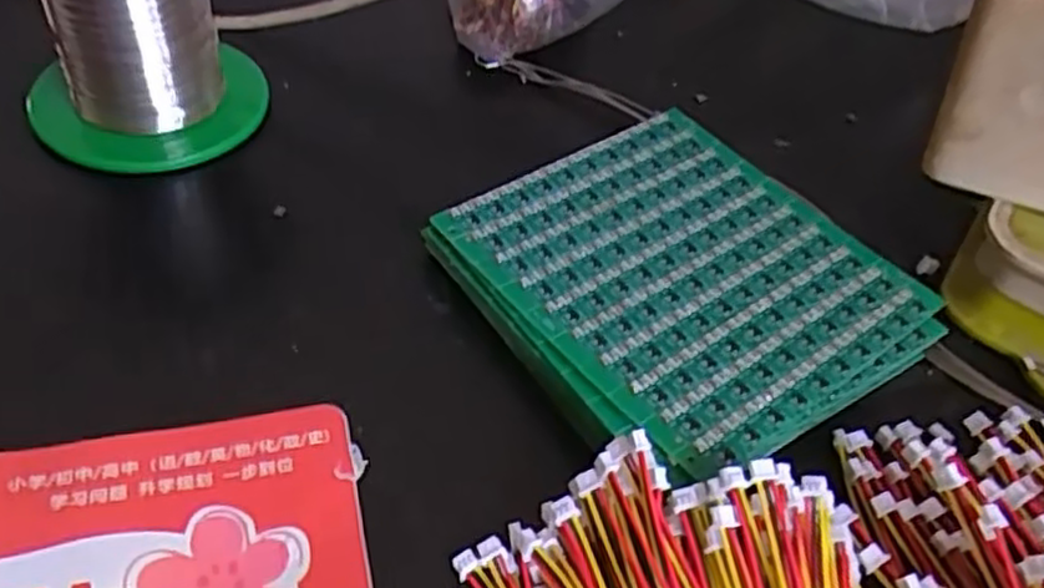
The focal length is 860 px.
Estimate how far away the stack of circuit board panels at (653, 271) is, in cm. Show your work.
Edges: (580, 148), (812, 427)
Real size ~ 9.4 cm
Apparent size = sqrt((812 - 580)**2 + (427 - 148)**2) = 363 px
Distance from the camera = focal length * real size / apparent size = 860 * 9.4 / 363 = 22.3 cm
